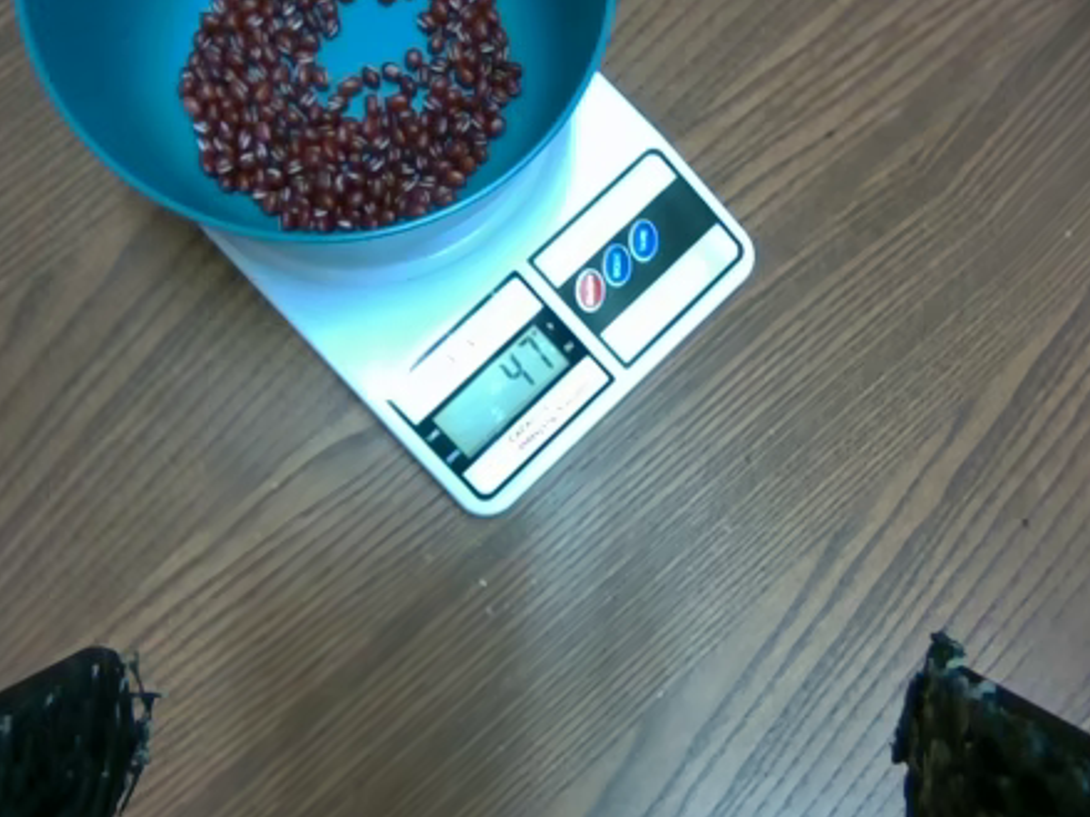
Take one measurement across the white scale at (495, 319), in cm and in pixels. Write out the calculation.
Physical size ≈ 15.2 cm
Edge pixels: (347, 380), (637, 109)
Apparent size = √((637 − 347)² + (380 − 109)²) = 397 px
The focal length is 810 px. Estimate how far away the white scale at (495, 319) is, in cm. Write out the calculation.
Distance from the camera = focal length × physical size ÷ apparent size = 810 × 15.2 ÷ 397 = 31.0 cm
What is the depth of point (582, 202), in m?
0.305
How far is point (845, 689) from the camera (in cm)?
31.4
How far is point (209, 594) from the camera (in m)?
0.301
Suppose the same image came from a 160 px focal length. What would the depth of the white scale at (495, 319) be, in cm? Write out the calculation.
Distance from the camera = focal length × physical size ÷ apparent size = 160 × 15.2 ÷ 397 = 6.1 cm
